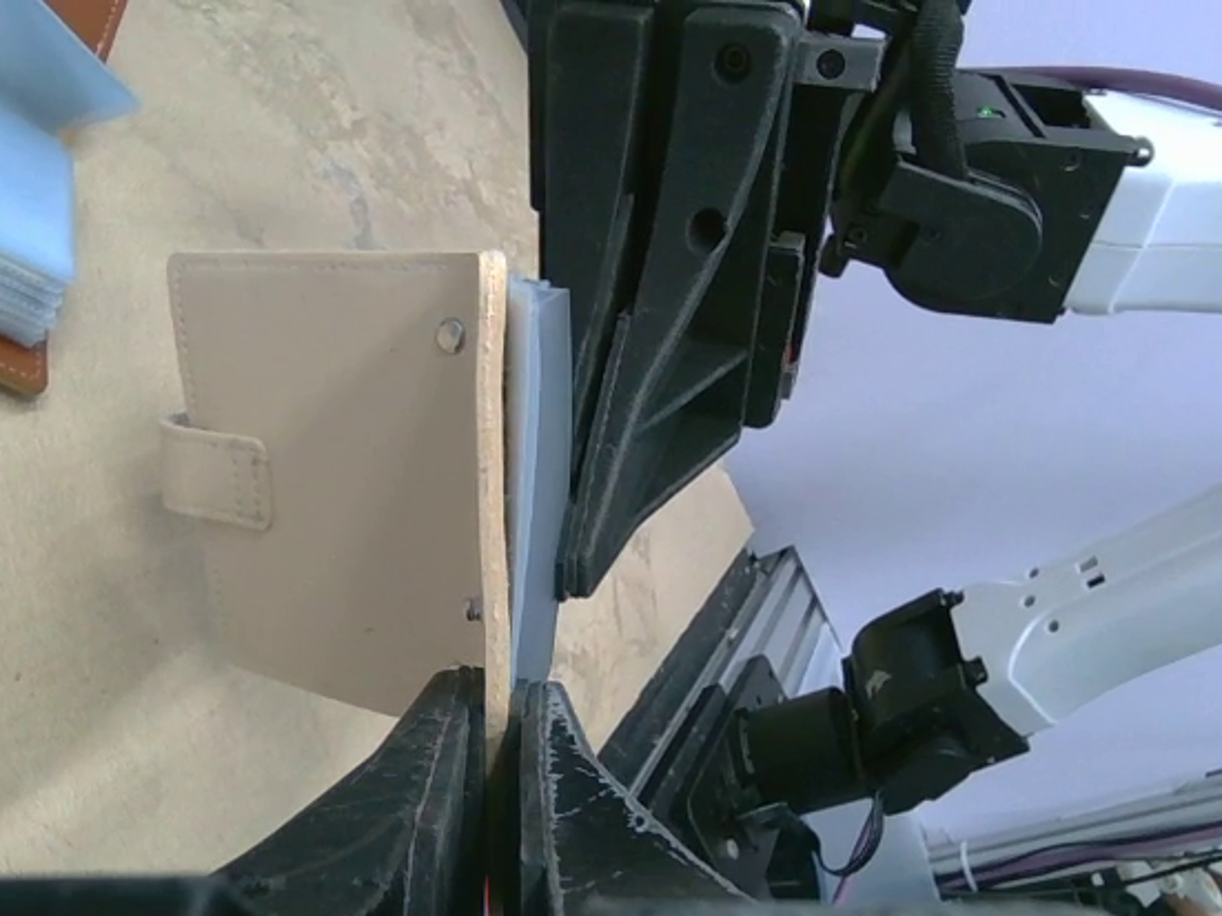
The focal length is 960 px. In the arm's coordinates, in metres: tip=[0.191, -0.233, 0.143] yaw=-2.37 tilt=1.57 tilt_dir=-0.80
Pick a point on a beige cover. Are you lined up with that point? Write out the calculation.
Beige cover: pixel (333, 449)
Where the gripper would land if lowered vertically: (30, 893)
Error right in the picture ~ -0.026 m, ignoring height (the point only appears right of the landing spot because of the viewpoint)
Error up in the picture ~ 0.045 m
Picture right, in the arm's axes = (cos(yaw), sin(yaw)) = (cos(-2.37), sin(-2.37)) = (-0.717, -0.697)
Picture up, in the arm's axes = (-sin(yaw), cos(yaw)) = (0.697, -0.717)
Move = error right * picture right + error up * picture up = -0.026 * (-0.717, -0.697) + 0.045 * (0.697, -0.717) = (0.050, -0.014) m
New position = tip + move = (0.191, -0.233) + (0.050, -0.014) = (0.241, -0.247) m
Distance to move = sqrt(0.050**2 + (-0.014)**2) = 0.052 m
Lined up (within 0.02 m)? 0.052 >= 0.02, so no
